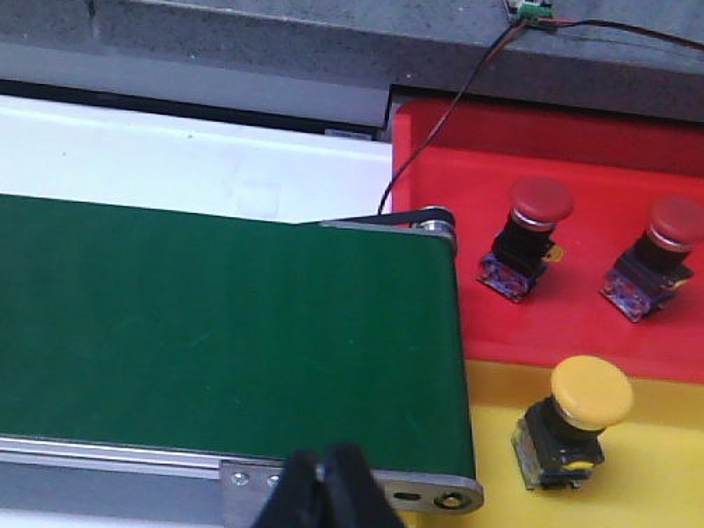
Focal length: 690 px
Before I do anything, I need to know how wide the red mushroom-cap button at (x=540, y=199) is. Measure in centimetres.
4 centimetres or so.

Is the red mushroom-cap button at (x=540, y=199) or the yellow button at (x=591, y=391) the nearer one?
It looks like the yellow button is nearer.

